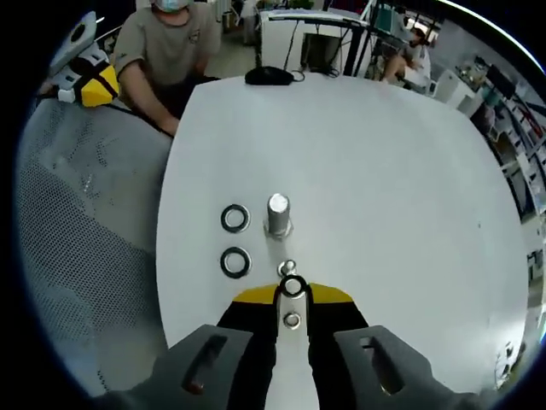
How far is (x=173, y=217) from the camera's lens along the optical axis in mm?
205

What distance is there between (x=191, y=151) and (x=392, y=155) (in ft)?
1.112

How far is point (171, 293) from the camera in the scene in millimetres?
164

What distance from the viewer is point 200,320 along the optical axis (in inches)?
6.10

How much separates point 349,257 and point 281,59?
223.7cm

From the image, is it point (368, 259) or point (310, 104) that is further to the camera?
point (310, 104)

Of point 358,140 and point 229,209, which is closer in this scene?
point 229,209

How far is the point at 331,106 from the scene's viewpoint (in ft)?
1.044

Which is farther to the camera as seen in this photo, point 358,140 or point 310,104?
point 310,104

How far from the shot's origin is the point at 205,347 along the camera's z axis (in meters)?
0.044

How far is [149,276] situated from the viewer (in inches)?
7.16

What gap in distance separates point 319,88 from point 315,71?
0.118 metres

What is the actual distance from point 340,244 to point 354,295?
0.206 feet

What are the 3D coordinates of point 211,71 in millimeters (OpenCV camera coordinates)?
(-1029, -1828, 1801)

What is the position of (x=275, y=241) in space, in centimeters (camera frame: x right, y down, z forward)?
(-1.3, 4.0, 20.0)

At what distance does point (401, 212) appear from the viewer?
0.225 metres

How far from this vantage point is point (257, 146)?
10.21 inches
